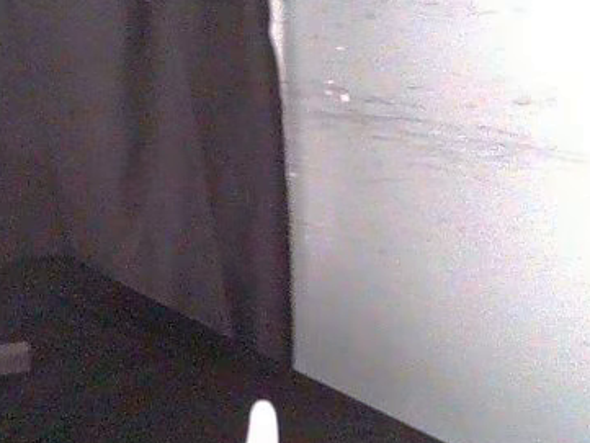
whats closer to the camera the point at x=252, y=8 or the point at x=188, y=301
The point at x=252, y=8.

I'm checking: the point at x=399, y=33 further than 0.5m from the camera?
Yes.

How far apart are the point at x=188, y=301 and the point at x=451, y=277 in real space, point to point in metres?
0.372m.

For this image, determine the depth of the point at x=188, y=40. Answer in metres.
0.812m.

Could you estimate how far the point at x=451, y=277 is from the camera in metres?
0.794m.

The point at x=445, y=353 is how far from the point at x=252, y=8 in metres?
0.495m.

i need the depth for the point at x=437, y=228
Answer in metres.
0.790m.

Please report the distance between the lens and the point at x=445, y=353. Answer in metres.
0.831m.

